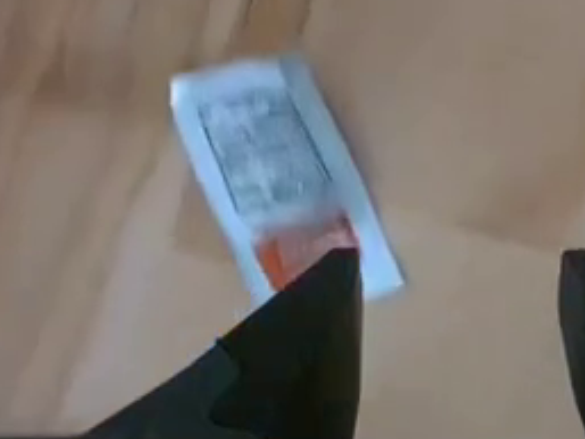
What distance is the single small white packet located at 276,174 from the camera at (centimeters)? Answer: Approximately 16.1 centimeters.
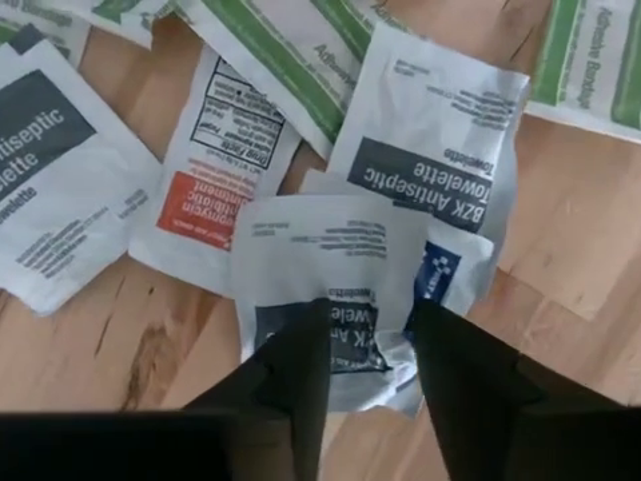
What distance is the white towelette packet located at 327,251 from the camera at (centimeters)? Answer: Approximately 10.0 centimeters.
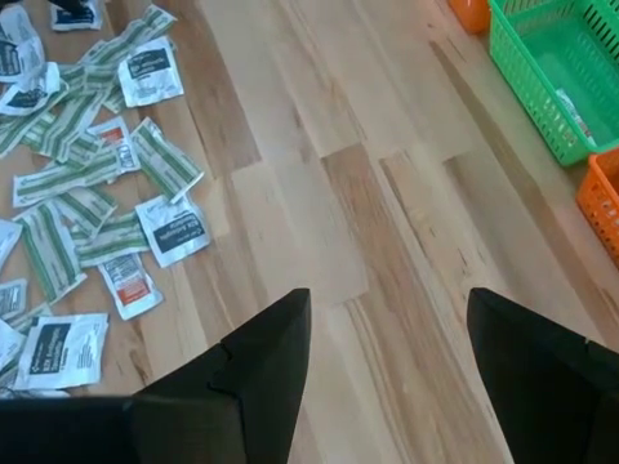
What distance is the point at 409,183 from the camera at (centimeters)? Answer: Approximately 33.2 centimeters.
